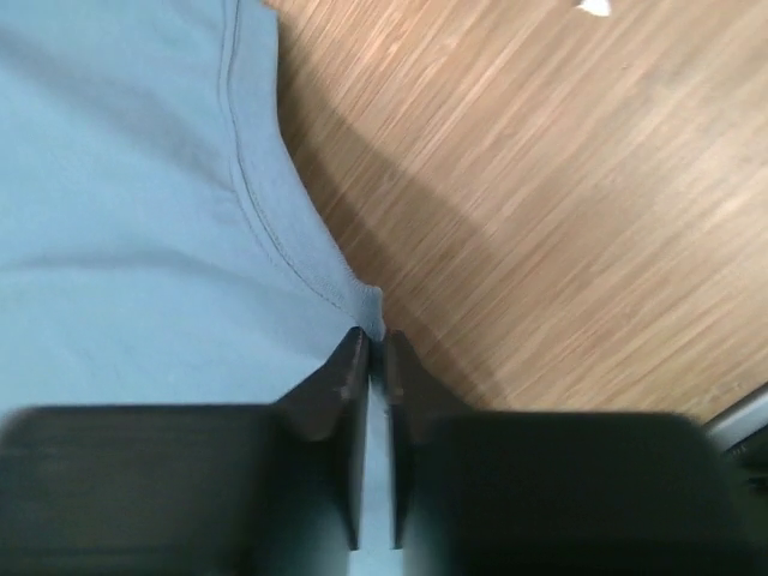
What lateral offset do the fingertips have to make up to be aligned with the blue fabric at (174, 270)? 4.7 inches left
